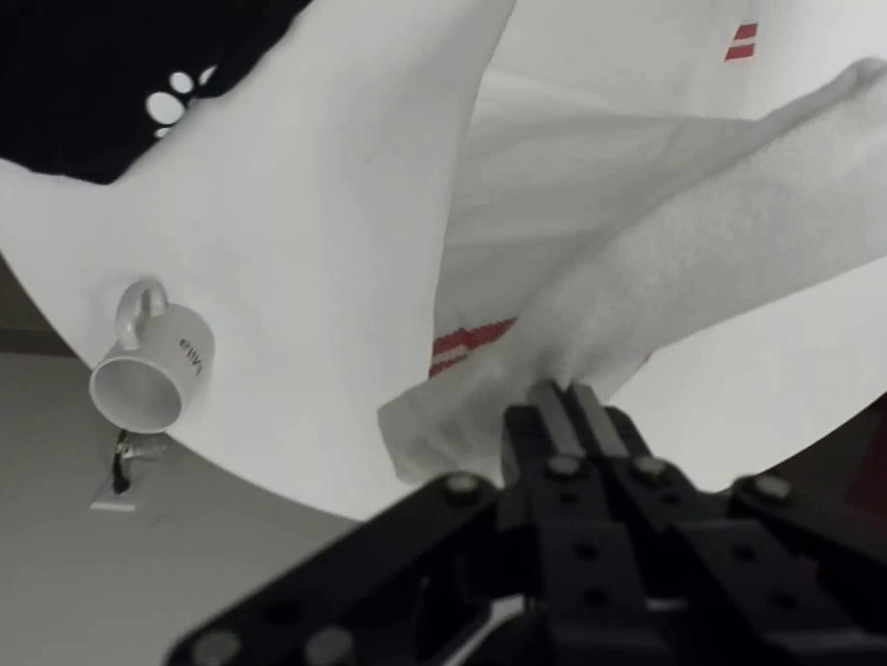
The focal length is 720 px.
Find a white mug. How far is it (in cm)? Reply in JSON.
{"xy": [163, 337], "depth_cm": 63.7}
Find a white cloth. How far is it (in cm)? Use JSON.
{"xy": [643, 224], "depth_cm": 15.9}
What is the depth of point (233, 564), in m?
1.065
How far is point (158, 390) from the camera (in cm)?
67.5
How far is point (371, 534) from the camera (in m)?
0.108
